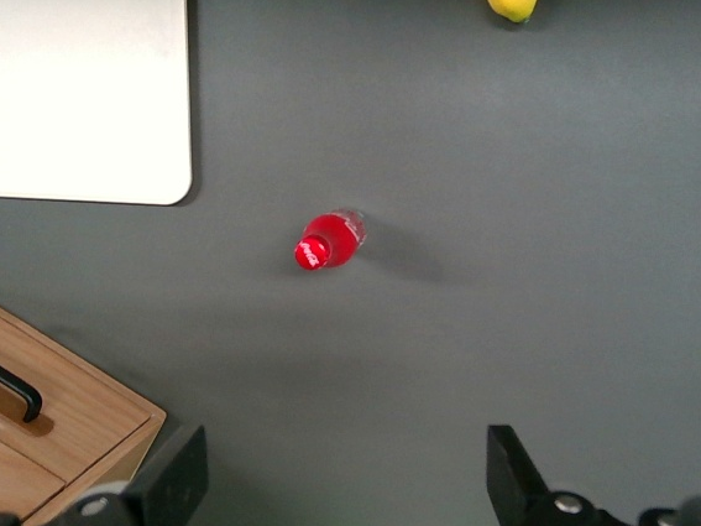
The photo places the spot at [336, 72] at a depth of 543 mm.
Seen from the camera, the spot at [66, 433] lies at a depth of 539 mm.
The spot at [438, 275] is at a depth of 570 mm.
The segment joining the spot at [66, 433] and the spot at [589, 12] has a length of 733 mm.
